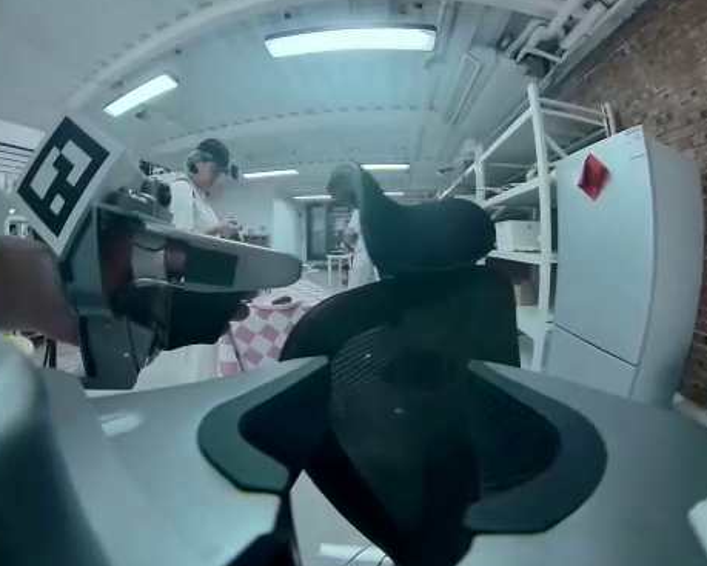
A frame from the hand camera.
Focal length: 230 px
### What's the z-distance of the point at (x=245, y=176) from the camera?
4.93 m

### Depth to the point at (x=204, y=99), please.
2.34 m

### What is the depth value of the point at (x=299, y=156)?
4.49 m

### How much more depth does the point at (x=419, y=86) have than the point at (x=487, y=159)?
0.44 m

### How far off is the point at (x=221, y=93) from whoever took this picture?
2.26 m

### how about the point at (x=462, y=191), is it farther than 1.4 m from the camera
yes

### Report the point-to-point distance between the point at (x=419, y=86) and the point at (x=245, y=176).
4.34 m

